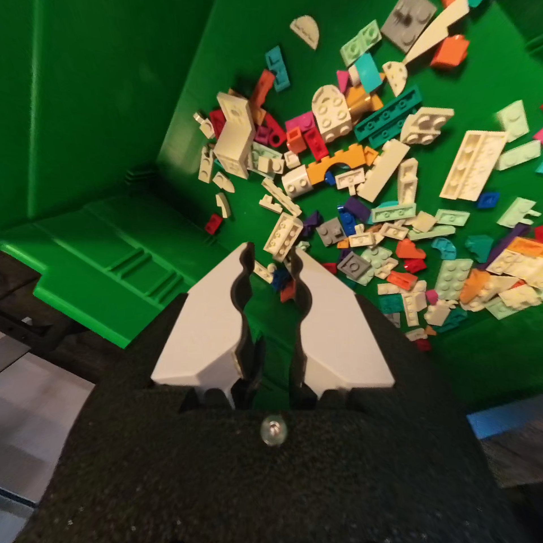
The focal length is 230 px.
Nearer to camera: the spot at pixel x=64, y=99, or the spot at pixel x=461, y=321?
The spot at pixel x=64, y=99, it seems.
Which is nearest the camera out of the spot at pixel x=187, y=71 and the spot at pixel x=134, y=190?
The spot at pixel x=187, y=71 is nearer the lens.
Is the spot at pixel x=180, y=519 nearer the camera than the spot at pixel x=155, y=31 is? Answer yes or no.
Yes
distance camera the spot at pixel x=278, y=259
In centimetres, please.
That's 17.3 centimetres.
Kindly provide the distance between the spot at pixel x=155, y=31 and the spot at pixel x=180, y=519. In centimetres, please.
~16.5 centimetres
